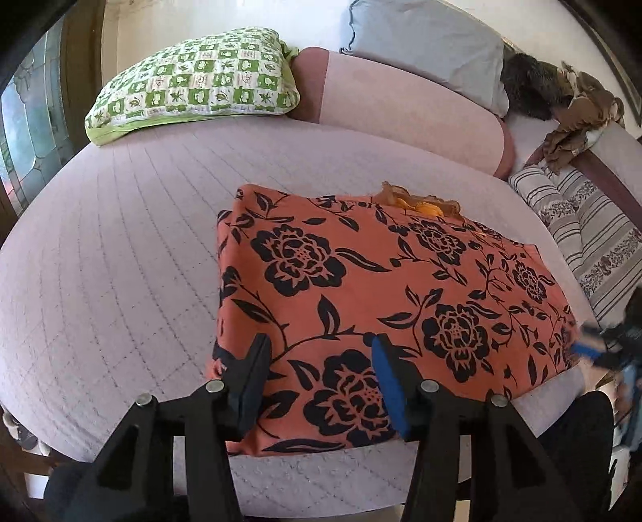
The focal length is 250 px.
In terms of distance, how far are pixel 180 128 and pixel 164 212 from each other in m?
0.316

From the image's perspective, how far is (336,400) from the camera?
0.141m

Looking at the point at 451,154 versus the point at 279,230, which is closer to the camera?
the point at 279,230

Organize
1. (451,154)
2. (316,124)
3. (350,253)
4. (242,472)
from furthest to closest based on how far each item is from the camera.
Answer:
(451,154)
(316,124)
(350,253)
(242,472)

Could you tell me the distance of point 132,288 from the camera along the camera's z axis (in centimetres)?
17.5

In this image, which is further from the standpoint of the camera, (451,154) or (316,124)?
(451,154)

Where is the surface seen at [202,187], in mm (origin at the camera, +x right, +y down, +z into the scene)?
(-155, -115, 281)

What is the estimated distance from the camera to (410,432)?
6.5 centimetres

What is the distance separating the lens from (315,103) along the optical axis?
52.5 cm

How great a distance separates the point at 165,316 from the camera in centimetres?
16.9

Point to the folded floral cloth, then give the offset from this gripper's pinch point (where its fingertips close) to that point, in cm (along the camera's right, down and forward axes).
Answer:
[361, 289], offset (3.3, -2.4, 6.7)

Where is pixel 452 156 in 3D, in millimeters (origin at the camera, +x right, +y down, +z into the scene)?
(398, -362, 607)

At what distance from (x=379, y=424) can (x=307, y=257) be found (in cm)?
14.1

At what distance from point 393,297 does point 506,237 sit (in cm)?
35.9

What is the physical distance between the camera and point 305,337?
0.163 m

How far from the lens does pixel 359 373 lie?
15.4cm

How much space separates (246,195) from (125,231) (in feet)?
0.495

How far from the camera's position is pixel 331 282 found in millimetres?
196
